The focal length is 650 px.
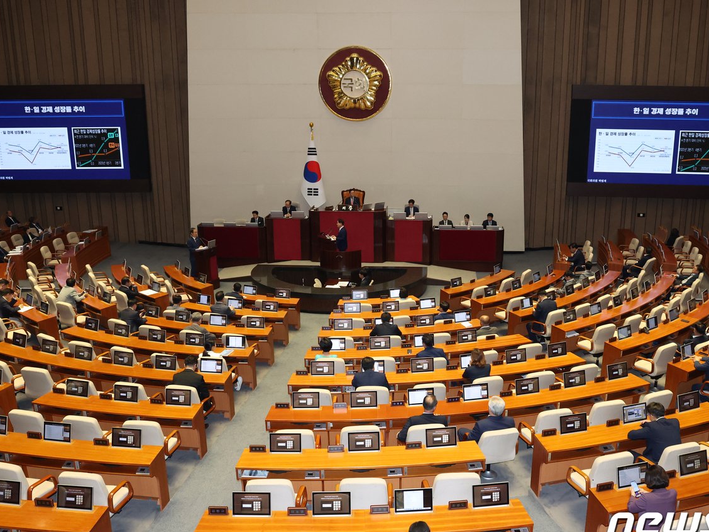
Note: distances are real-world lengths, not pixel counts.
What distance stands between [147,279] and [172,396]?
6.74m

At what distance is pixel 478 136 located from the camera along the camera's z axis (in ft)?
62.4

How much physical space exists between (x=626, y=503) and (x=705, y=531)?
2.17 ft

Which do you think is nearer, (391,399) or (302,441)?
(302,441)

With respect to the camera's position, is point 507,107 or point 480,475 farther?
point 507,107

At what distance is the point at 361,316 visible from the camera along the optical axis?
493 inches

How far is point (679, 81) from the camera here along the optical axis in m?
18.8

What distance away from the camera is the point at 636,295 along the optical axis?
43.3 feet

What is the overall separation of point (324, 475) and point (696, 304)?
846cm

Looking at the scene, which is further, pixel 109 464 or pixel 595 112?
pixel 595 112

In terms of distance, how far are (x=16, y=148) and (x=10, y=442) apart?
1572 centimetres

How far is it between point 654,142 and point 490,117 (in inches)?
184

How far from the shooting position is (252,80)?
19.2 metres

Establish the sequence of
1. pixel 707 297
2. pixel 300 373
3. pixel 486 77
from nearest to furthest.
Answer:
1. pixel 300 373
2. pixel 707 297
3. pixel 486 77

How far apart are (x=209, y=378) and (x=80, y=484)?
3.13 metres

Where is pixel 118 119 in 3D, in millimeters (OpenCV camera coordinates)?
(-7213, -4484, 19958)

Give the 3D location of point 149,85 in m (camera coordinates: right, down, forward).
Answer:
(-6.26, -5.51, 19.99)

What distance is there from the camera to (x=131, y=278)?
14.7 metres

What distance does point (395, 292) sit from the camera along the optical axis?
13.6 m

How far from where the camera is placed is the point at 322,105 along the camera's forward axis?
1919 cm

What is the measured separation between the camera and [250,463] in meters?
6.79

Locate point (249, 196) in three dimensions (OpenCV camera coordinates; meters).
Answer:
(-3.19, -2.11, 19.90)

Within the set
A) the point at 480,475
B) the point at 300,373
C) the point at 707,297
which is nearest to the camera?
the point at 480,475
